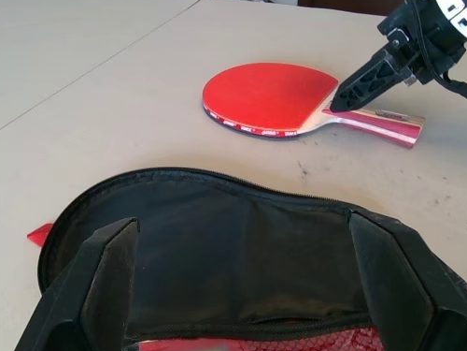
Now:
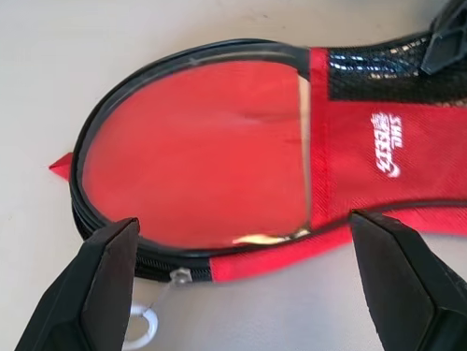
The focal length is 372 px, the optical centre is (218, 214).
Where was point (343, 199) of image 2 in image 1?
hidden
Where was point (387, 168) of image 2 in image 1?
hidden
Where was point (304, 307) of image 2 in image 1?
out of view
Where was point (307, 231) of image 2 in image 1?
hidden
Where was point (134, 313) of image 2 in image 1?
out of view
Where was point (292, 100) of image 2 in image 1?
hidden
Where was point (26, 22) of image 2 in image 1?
[153, 113]
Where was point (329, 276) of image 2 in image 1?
out of view
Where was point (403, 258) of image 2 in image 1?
on the gripper
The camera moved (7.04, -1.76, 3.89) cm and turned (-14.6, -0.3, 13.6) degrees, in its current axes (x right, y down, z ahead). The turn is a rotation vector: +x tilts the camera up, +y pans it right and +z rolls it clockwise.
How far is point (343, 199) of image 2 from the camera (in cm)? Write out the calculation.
In image 1: hidden, so can't triangulate
Depth by eye ≈ 19.8 cm
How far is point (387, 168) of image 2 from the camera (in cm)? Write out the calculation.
In image 1: hidden, so can't triangulate
Depth by eye ≈ 20.0 cm
